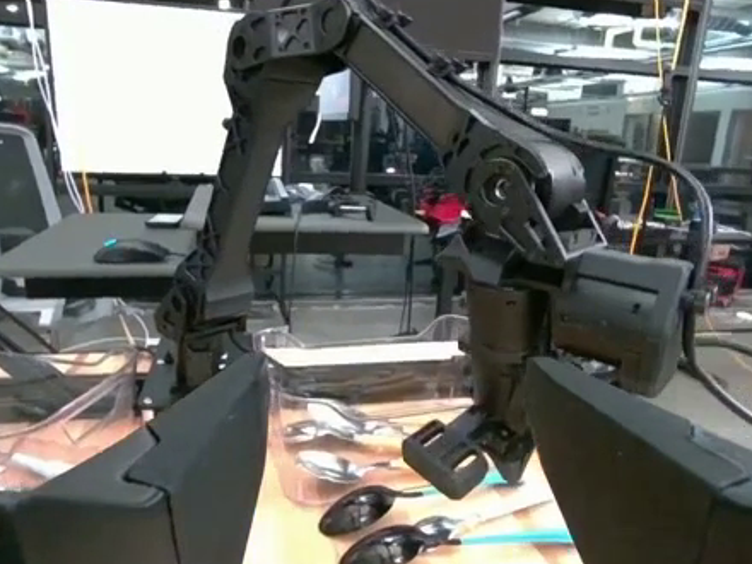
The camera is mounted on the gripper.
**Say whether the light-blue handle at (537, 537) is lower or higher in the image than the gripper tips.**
lower

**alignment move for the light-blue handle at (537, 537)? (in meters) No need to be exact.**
right by 0.13; down by 0.30

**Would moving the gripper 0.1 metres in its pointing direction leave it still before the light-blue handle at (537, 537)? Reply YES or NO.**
YES

